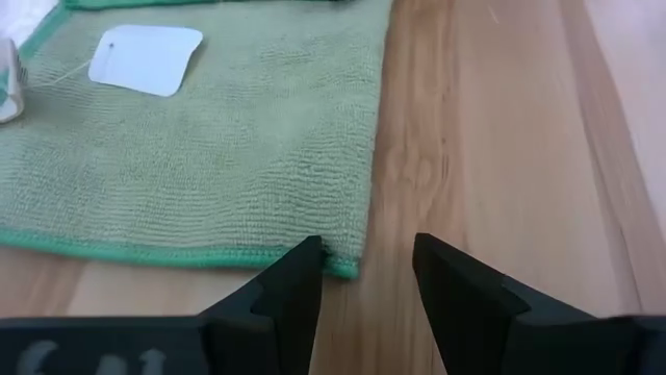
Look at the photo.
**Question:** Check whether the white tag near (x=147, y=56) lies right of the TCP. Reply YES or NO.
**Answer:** NO.

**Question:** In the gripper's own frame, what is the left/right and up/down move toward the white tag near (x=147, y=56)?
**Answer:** Left 97mm, then up 61mm.

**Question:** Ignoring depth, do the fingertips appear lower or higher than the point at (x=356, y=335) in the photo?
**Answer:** Higher.

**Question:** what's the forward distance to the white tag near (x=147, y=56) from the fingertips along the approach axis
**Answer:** 69mm.

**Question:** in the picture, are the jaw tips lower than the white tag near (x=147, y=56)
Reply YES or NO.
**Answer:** YES.

